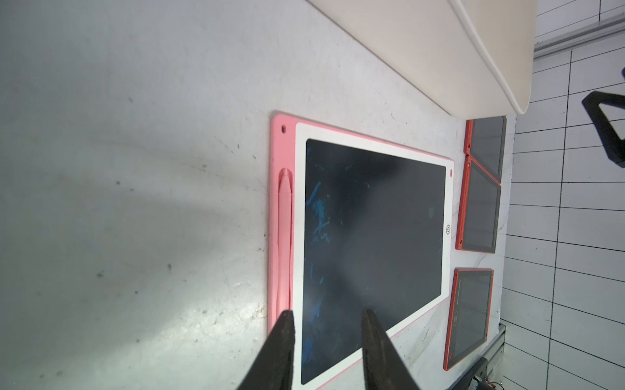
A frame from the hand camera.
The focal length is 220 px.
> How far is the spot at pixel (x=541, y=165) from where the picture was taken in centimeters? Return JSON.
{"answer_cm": 58.9}
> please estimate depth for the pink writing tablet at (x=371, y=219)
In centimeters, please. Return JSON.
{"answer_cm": 20.5}
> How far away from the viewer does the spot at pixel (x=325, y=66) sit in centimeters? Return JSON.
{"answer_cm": 16.0}
